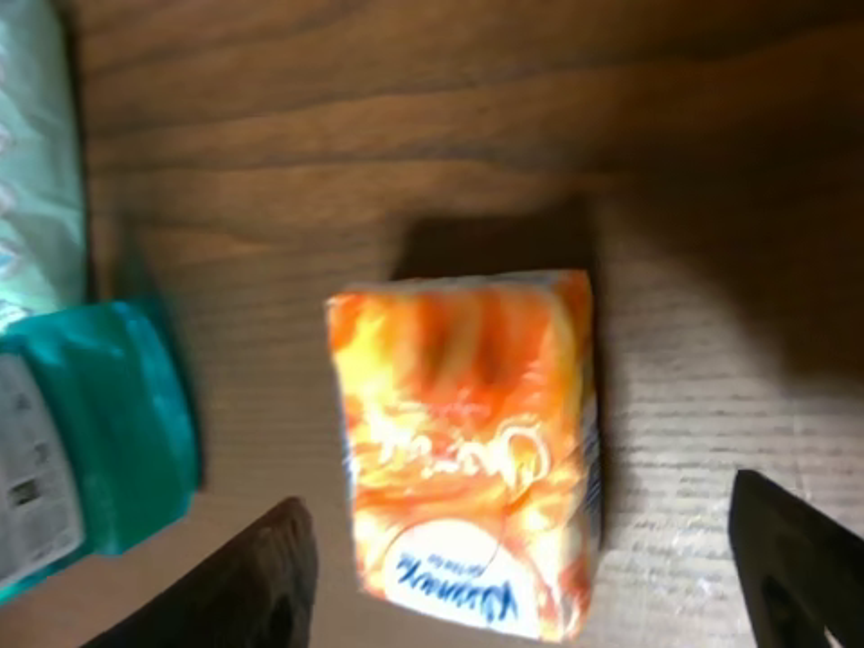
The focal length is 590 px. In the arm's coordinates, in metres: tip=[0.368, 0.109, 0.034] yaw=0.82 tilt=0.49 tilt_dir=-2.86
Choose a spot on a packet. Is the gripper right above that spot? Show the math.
Packet: at (468, 441)
Where the gripper would land: (540, 490)
Offset right in the picture ≈ -0.015 m
Offset up in the picture ≈ 0.008 m
Picture right, in the arm's axes = (cos(yaw), sin(yaw)) = (cos(0.82), sin(0.82)) = (0.682, 0.731)
Picture up, in the arm's axes = (-sin(yaw), cos(yaw)) = (-0.731, 0.682)
Move = offset right × picture right + offset up × picture up = -0.015 × (0.682, 0.731) + 0.008 × (-0.731, 0.682) = (-0.016, -0.006) m
Target = tip + move = (0.368, 0.109) + (-0.016, -0.006) = (0.352, 0.103) m
Distance to move = √((-0.016)² + (-0.006)²) = 0.017 m
Lined up (within 0.02 m)? 0.017 < 0.02, so yes
